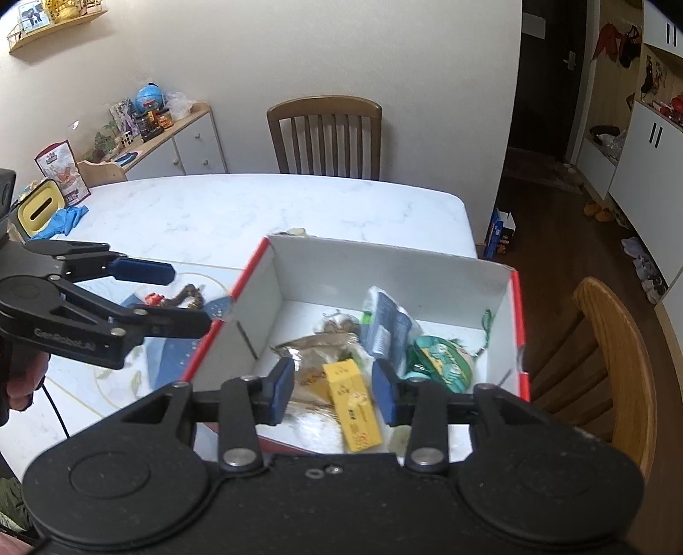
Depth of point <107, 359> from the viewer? It's roughly 12.8cm from the lens.
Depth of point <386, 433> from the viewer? It's roughly 29.6cm from the lens.
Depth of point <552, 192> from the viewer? It's roughly 195.2cm from the lens.
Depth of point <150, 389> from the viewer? It's roughly 35.1cm from the lens.
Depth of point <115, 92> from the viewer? It's roughly 93.9cm from the lens.
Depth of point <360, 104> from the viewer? It's roughly 103.0cm from the lens.
